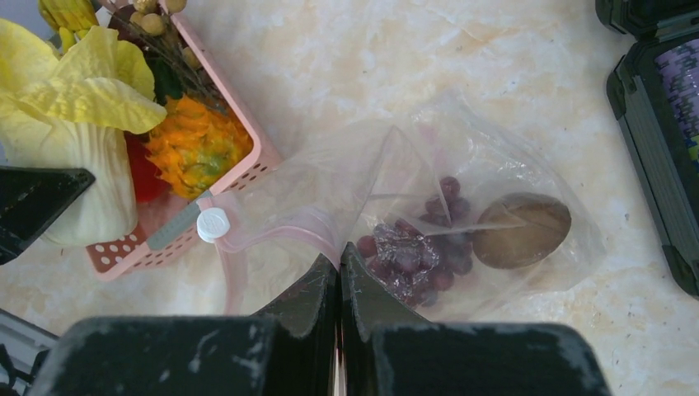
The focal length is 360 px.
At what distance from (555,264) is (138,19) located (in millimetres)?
466

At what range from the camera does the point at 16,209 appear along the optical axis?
242mm

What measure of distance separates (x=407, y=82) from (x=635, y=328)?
0.30m

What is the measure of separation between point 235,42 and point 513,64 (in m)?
0.32

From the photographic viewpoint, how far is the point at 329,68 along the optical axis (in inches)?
15.80

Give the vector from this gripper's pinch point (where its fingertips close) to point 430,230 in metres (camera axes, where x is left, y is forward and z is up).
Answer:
(-0.081, 0.190, -0.008)

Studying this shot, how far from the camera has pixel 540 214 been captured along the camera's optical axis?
31.3cm

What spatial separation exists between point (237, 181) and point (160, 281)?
18.6 centimetres

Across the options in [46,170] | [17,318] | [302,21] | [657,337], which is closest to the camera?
[46,170]

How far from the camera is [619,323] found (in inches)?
11.79

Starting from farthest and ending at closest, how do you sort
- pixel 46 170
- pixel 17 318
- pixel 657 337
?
pixel 17 318 → pixel 657 337 → pixel 46 170

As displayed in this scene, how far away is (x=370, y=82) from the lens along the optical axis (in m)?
0.39

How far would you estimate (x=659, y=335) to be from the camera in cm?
29.2

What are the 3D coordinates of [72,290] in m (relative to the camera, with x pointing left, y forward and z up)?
(0.351, 0.447, -0.114)

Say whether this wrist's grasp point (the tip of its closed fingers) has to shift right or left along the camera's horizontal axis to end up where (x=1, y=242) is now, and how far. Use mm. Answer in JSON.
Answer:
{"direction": "left", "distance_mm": 213}

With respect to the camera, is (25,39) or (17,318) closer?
(25,39)

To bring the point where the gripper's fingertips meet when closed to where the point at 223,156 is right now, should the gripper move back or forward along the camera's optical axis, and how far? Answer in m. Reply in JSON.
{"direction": "forward", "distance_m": 0.175}

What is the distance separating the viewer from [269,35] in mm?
427

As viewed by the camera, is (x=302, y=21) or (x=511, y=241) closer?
(x=511, y=241)

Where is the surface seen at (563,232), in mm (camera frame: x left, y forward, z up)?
(-182, 301, -27)

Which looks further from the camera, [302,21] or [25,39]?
[302,21]

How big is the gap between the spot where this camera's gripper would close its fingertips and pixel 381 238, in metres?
0.20

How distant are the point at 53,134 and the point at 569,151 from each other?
17.43 inches

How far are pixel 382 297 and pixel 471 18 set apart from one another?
372 mm

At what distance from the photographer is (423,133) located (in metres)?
0.36

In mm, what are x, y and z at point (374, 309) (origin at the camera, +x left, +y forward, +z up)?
(-6, 81, -25)

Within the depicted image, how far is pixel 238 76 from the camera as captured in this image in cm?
43.0
